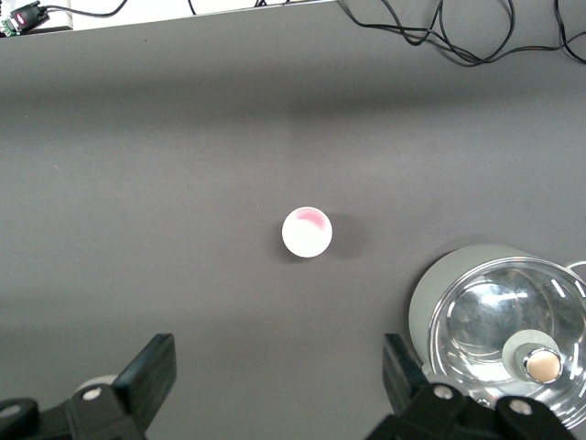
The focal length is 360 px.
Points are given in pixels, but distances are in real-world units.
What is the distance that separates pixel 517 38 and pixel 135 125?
0.675 meters

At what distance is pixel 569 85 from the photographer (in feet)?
1.894

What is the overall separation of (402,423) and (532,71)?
68.2 cm

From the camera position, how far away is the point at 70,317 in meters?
0.668

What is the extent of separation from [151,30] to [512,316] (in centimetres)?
78.1

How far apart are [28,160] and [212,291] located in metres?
0.428

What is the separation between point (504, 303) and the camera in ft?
1.811

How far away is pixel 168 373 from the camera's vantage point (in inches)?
5.74

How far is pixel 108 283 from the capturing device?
2.161 feet

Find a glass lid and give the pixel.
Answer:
(500, 322)

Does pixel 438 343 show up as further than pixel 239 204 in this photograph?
No

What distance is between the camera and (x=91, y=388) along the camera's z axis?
110 millimetres

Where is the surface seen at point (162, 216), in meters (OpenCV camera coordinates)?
(-0.243, -0.008, 0.645)

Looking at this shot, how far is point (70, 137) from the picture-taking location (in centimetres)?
65.3

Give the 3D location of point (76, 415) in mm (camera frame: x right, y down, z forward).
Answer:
(-61, 54, 98)

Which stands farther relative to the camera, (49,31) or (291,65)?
(49,31)

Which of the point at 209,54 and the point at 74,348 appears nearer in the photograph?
the point at 209,54

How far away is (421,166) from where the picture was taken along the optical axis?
1.978 ft
